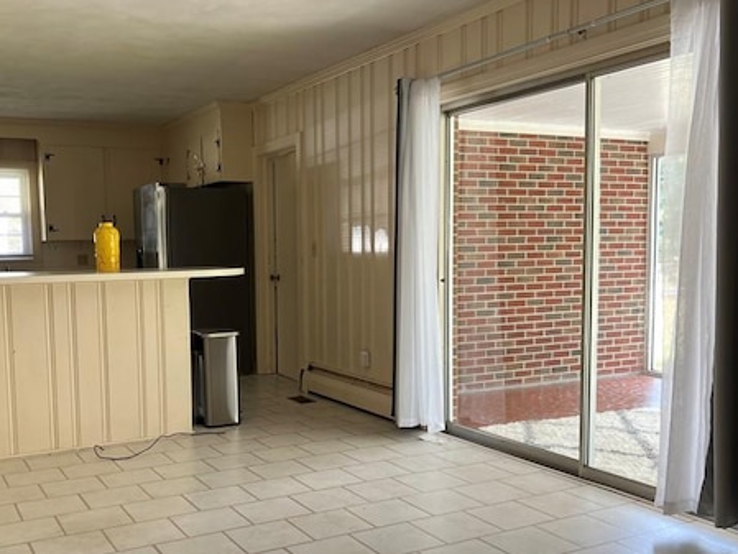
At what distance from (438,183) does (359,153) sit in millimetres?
943

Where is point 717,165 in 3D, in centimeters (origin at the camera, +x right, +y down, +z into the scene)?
(128, -41, 300)

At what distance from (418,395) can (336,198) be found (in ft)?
5.70

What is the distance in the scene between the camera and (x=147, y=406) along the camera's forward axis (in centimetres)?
463

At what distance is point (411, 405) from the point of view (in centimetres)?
470

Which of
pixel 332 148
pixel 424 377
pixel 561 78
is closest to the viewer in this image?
pixel 561 78

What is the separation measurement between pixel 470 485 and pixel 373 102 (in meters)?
2.67

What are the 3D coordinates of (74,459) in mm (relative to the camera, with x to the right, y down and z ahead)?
(-1638, 1015, 4180)

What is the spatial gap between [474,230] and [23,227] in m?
4.84

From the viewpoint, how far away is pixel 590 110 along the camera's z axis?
3810mm

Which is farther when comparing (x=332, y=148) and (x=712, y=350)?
(x=332, y=148)

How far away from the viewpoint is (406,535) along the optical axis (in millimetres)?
3094

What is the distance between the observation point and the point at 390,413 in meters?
5.09

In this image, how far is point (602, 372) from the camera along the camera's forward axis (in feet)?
16.4

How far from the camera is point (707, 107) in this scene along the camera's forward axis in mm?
3015

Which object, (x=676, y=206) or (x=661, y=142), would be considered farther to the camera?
(x=661, y=142)

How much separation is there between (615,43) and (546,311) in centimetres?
214

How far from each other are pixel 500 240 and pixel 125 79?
9.97ft

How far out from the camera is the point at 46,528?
3.12 metres

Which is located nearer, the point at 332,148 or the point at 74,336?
the point at 74,336

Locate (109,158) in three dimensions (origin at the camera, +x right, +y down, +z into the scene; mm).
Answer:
(-2691, -1226, 7946)

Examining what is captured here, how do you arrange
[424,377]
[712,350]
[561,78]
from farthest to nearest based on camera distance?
1. [424,377]
2. [561,78]
3. [712,350]

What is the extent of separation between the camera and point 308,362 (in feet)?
20.3
